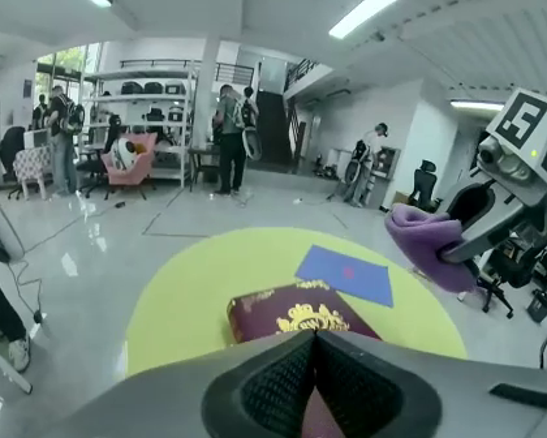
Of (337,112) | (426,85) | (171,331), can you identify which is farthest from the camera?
(337,112)

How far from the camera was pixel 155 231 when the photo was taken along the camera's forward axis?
209.1cm

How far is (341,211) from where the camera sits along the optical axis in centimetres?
371.3

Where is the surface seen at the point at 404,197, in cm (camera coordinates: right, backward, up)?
(291.7, -379.9, 53.6)

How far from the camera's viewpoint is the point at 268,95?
480.6cm

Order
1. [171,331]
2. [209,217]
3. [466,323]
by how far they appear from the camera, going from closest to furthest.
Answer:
[171,331] < [466,323] < [209,217]

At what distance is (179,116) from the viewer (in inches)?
135.00

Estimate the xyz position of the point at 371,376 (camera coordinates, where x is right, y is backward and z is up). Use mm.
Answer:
(33, -51, -56)

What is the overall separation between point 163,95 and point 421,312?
4.383 m

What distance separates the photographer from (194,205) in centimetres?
294.3

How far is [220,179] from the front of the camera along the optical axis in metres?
3.441

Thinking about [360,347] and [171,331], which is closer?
[360,347]

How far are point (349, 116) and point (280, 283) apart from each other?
5.884m

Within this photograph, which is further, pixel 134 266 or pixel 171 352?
pixel 134 266

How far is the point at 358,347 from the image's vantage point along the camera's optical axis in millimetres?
73

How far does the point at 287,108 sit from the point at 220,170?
3097 mm

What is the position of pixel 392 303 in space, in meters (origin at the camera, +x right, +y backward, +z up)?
(0.254, -0.350, -0.183)

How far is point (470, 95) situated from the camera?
253.9cm

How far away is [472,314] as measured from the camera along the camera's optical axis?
4.142 feet

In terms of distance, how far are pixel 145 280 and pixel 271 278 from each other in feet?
4.827

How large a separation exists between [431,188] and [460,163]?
7.908 ft

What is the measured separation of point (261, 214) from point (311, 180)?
226.4 cm
